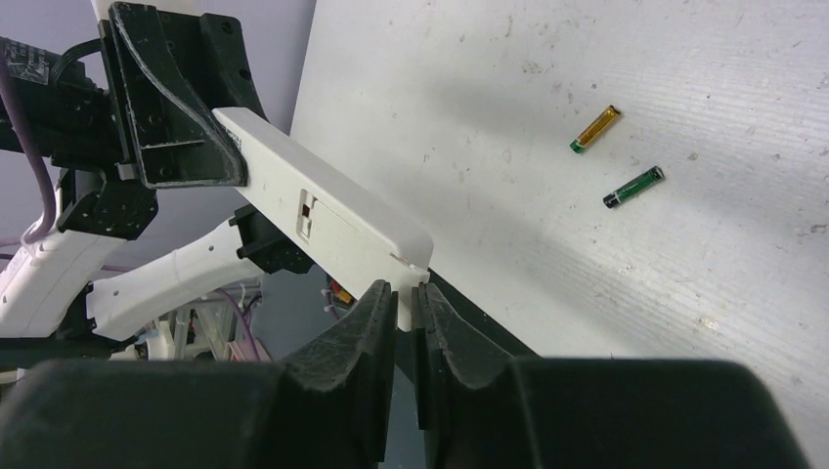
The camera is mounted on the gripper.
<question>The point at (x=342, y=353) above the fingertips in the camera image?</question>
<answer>No.</answer>
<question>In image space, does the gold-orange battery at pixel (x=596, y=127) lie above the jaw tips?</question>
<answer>Yes.</answer>
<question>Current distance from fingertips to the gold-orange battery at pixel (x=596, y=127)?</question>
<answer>24.8 cm.</answer>
